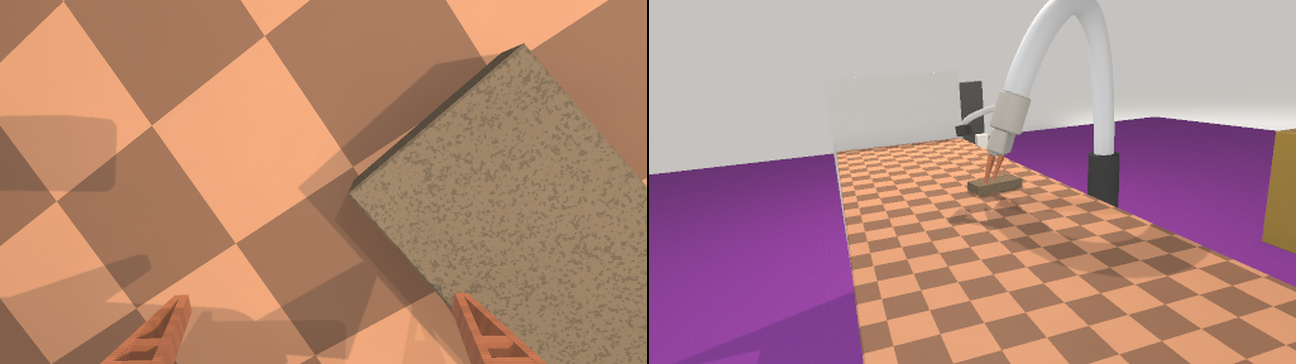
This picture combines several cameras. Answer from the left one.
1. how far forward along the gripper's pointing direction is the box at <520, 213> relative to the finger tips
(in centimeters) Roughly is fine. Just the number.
1
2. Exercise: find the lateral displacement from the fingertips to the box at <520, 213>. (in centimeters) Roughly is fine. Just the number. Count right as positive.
+5
